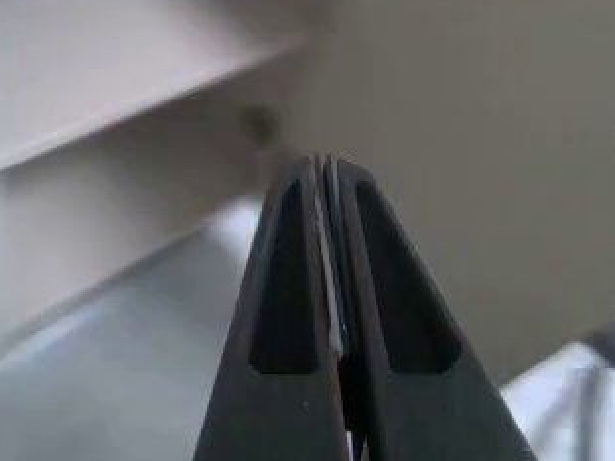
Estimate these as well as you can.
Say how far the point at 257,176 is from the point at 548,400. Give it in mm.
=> I'd say 569 millimetres.
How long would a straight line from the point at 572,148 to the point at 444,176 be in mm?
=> Estimated: 137 millimetres.
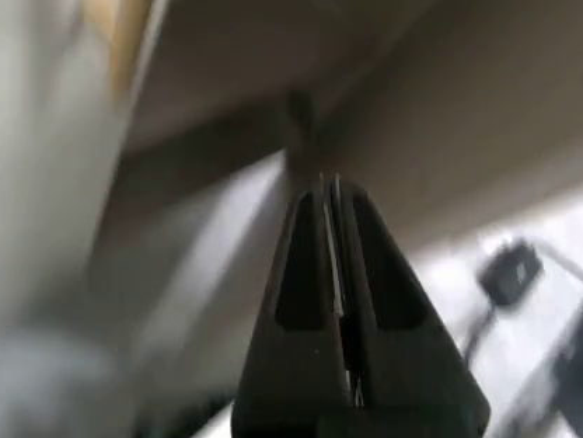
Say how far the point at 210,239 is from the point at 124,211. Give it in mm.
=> I'd say 180 millimetres.
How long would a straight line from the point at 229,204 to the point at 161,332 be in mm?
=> Estimated: 253 millimetres.
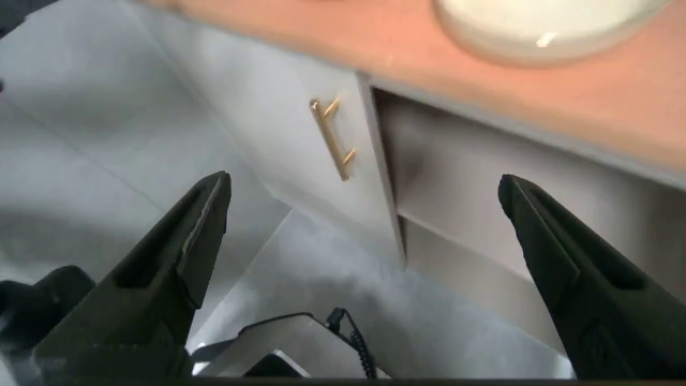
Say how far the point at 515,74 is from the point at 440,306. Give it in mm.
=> I'd say 746 millimetres.
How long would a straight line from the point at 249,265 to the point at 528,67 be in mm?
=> Estimated: 970 millimetres.
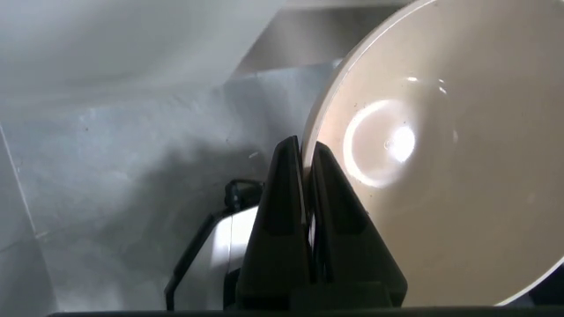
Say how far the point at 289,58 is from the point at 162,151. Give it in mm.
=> I'd say 361 millimetres.
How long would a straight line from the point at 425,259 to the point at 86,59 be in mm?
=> Estimated: 324 millimetres.
